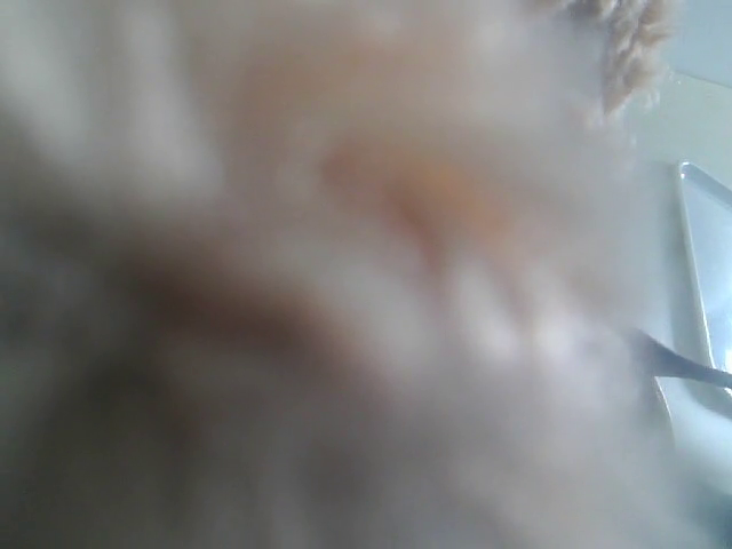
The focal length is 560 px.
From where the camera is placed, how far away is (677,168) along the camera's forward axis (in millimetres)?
590

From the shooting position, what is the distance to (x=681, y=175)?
0.581 meters
